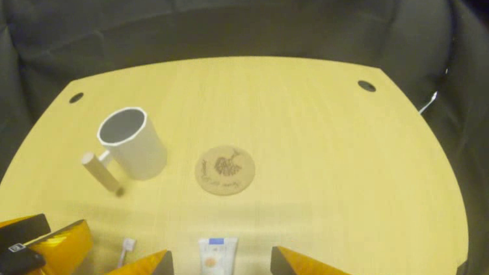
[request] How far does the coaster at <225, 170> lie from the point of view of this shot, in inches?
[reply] 12.8
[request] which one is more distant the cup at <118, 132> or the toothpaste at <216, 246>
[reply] cup
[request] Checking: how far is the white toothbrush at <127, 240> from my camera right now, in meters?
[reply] 0.268
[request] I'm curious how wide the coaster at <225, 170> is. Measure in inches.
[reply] 3.7
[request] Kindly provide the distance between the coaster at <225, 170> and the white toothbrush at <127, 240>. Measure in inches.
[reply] 7.7
